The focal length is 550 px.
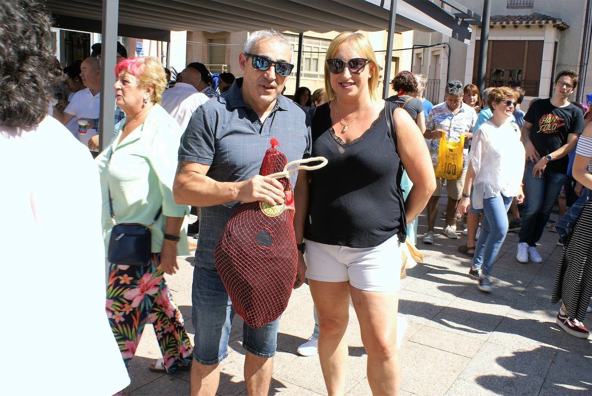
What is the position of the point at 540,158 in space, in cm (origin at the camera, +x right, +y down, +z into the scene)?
(282, -46, 628)

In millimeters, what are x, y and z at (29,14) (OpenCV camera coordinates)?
(-558, -384, 1143)

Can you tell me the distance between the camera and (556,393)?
337 centimetres

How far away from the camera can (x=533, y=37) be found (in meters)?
26.1

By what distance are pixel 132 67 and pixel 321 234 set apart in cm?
139

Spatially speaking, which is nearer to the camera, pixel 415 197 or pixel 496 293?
pixel 415 197

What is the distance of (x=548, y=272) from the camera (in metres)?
5.97

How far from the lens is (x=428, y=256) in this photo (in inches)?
249

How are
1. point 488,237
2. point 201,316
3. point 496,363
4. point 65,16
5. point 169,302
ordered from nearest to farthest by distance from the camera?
point 201,316, point 169,302, point 496,363, point 488,237, point 65,16

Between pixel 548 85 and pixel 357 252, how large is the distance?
2667 centimetres

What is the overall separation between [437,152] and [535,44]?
73.5 feet

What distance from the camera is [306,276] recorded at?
9.36 feet

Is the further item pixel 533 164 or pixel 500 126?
pixel 533 164

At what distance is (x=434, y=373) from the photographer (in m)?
3.51

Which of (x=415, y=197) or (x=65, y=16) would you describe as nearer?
(x=415, y=197)

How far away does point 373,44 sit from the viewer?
31.5 metres

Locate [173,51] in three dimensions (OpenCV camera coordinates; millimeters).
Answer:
(-3616, -4321, 16094)

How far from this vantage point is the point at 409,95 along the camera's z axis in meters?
5.99

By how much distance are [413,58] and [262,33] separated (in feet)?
116

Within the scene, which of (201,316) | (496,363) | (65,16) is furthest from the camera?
(65,16)

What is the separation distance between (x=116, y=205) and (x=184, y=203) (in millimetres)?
607

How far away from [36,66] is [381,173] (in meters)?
1.71

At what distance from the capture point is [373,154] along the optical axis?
254 centimetres
